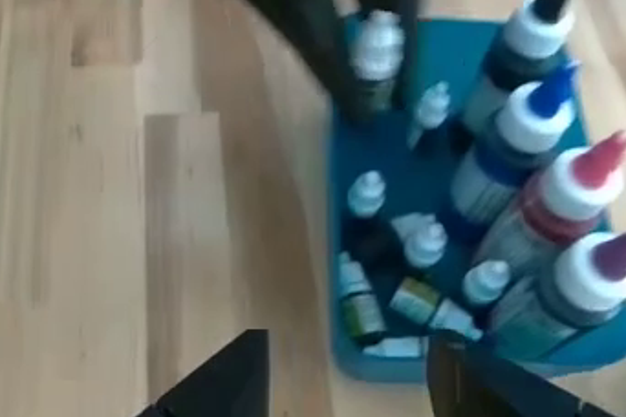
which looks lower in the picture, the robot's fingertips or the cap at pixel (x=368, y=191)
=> the robot's fingertips
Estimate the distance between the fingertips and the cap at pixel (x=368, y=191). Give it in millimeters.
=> 190 millimeters
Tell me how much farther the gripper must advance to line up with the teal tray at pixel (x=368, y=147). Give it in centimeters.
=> 25.5 centimeters
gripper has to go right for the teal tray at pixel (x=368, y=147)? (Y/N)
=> Y
